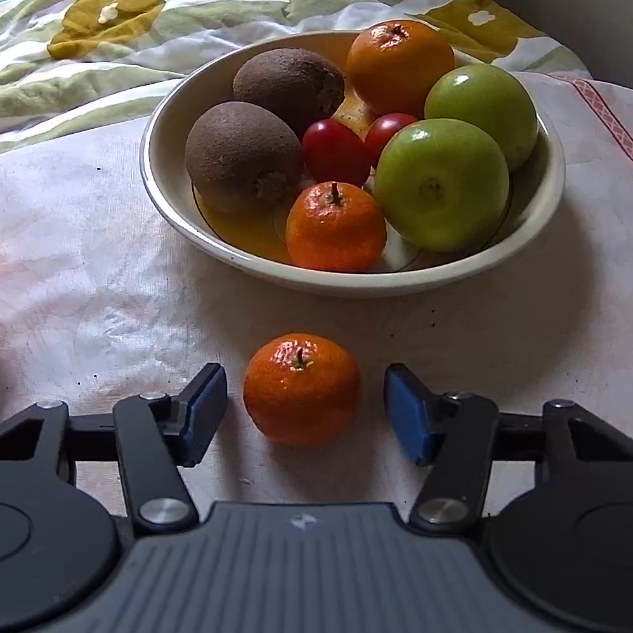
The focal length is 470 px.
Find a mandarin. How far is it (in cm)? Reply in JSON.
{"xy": [300, 385], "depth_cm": 12.4}
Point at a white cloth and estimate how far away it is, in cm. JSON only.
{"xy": [617, 314], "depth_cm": 17.1}
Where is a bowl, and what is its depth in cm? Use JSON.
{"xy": [173, 119], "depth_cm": 22.3}
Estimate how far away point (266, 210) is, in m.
0.194
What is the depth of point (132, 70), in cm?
65.4
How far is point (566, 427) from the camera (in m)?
0.075
